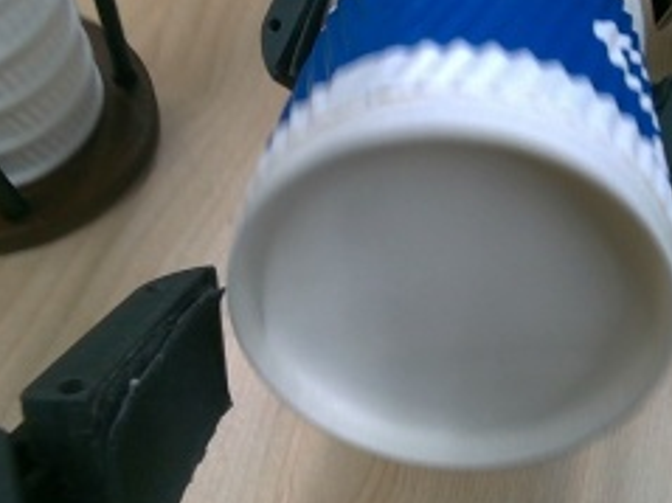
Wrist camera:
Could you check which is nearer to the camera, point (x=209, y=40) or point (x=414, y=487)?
I'd say point (x=414, y=487).
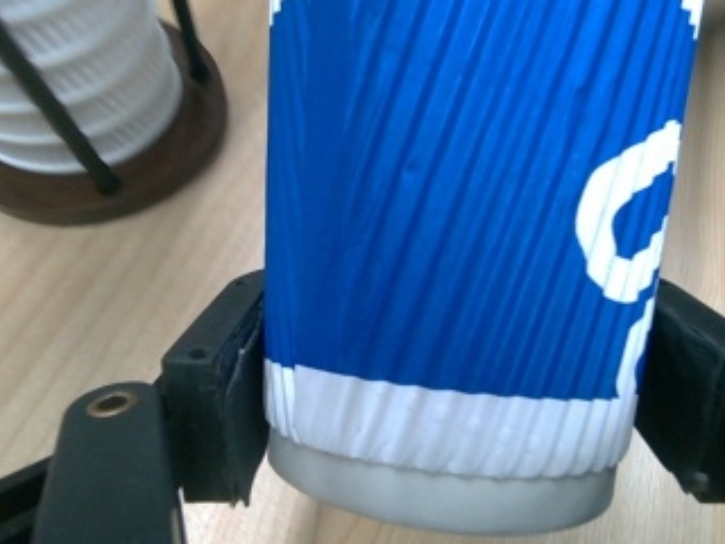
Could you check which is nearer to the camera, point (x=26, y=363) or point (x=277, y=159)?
I'd say point (x=277, y=159).
